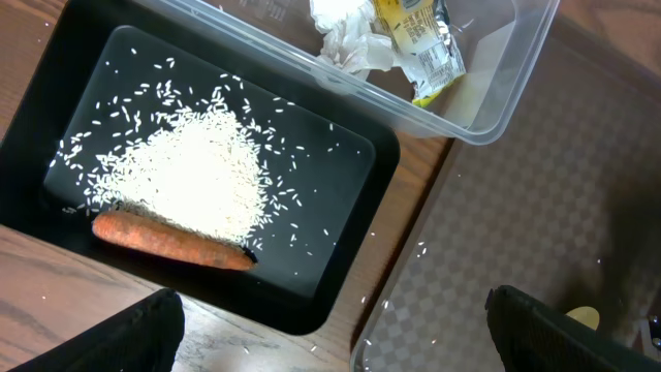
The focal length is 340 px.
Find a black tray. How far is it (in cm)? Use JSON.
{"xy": [285, 299], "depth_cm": 30.4}
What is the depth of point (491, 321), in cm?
9.0
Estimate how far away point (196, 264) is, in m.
0.278
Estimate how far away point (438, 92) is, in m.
0.300
